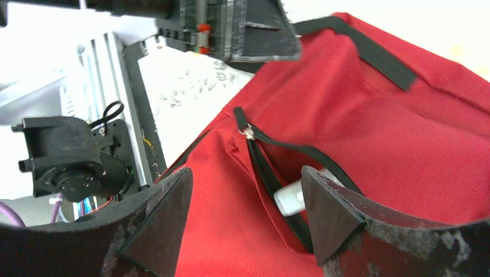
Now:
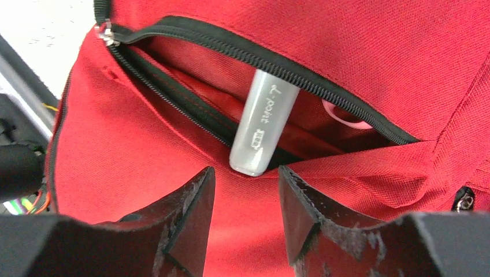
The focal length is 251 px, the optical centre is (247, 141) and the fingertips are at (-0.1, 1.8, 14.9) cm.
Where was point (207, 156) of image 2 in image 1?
[275, 228]
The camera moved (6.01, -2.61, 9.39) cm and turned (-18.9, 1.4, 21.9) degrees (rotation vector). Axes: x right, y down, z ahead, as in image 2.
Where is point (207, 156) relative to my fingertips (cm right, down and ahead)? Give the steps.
Match in image 1: (275, 228)
Lens distortion: small
Without the rotation = (275, 228) rotated by (18.9, -1.4, -21.9) degrees = (281, 129)
Parallax in x = 281 - 207 = 74 px
Pixels from centre = 281 - 247 = 34 px
Depth = (focal length × move right - pixels from centre × move ahead) / parallax = (251 × 6.01 - 34 × 9.39) / 74 = (1508.51 - 319.26) / 74 = 1189.25 / 74 = 16.1 cm
Right of the camera = (x - centre x) × depth / focal length = (207 - 247) × 16.1 / 251 = -2.6 cm
Down from the camera = (y - centre y) × depth / focal length = (156 - 141) × 16.1 / 251 = 1.0 cm
From the fingertips = (right, down, depth) - fingertips = (-2.6, 1.0, 16.1) - (-0.1, 1.8, 14.9) = (-2.5, -0.8, 1.2) cm
Would the fingertips close on that exact spot? maybe
